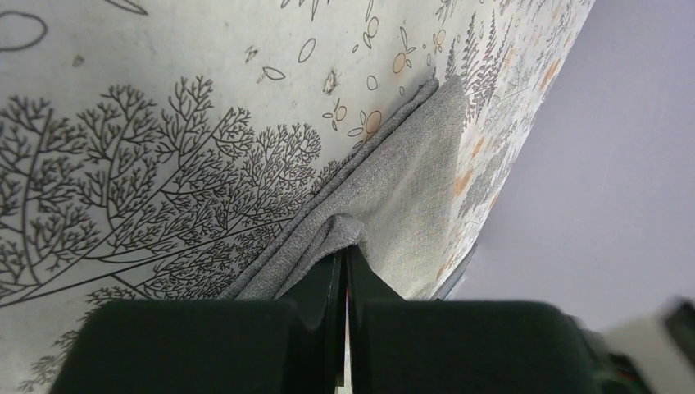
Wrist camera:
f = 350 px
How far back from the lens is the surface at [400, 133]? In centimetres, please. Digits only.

14.8

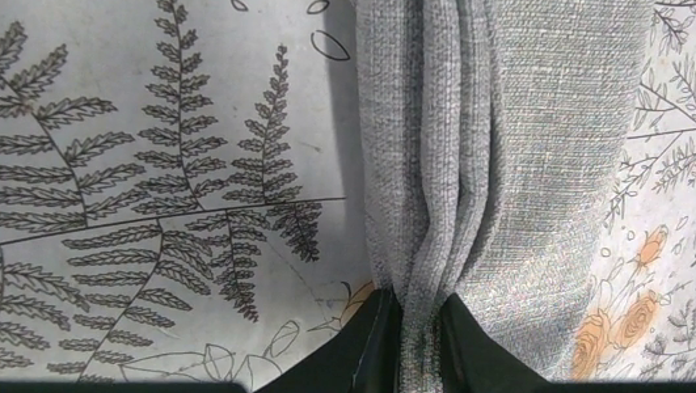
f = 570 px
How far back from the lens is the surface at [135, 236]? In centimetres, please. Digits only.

11.2

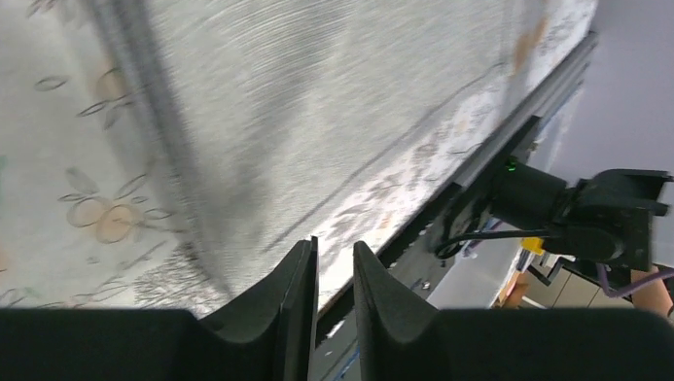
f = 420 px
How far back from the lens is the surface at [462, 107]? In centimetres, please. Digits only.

30.0

